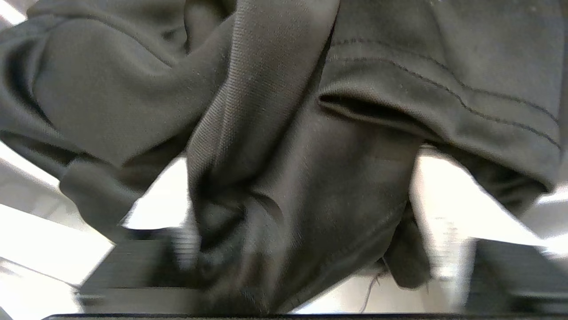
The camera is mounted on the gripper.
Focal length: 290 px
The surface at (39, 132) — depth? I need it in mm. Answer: ~106mm
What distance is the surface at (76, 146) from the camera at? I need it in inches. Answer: ~4.0in
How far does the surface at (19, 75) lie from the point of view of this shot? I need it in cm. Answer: ~10.5cm
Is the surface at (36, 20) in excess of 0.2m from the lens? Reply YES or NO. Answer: NO
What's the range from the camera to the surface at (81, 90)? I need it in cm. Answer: ~10.0cm
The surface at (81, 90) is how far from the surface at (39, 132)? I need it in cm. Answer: ~2.5cm
